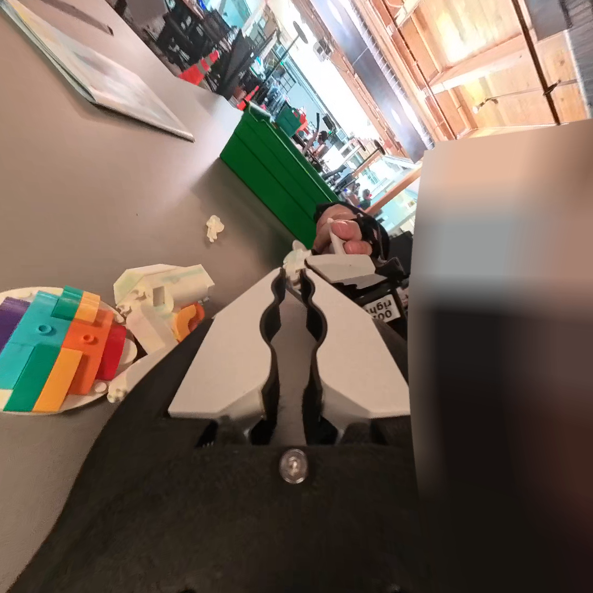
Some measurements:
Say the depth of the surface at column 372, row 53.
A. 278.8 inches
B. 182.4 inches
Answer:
B.
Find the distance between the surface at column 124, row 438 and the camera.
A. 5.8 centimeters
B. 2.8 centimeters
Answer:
A.
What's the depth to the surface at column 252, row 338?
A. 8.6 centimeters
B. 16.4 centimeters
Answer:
A.
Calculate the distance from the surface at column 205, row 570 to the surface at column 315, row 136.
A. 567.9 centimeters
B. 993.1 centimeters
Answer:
A.
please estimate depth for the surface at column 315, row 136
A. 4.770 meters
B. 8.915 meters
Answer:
A.
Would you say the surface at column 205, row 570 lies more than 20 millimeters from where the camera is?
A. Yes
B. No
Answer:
A.
